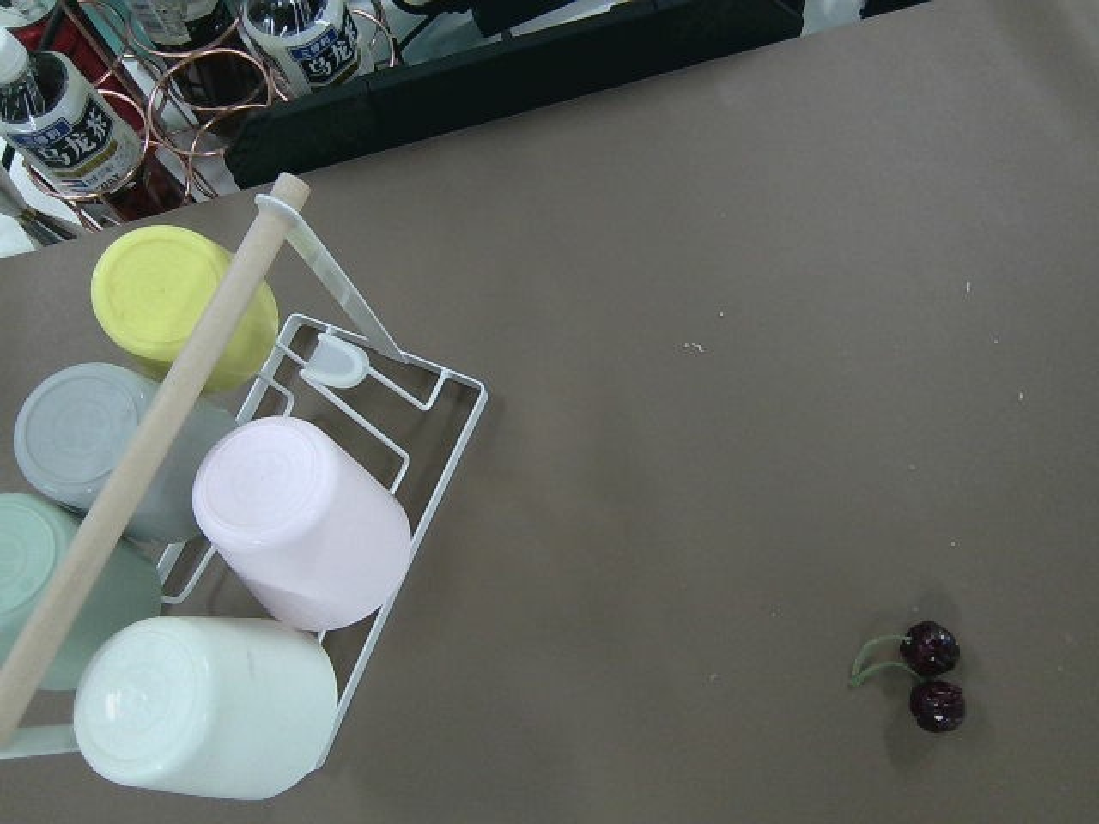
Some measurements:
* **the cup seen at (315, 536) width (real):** 6.2 cm
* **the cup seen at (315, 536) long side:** 9.7 cm
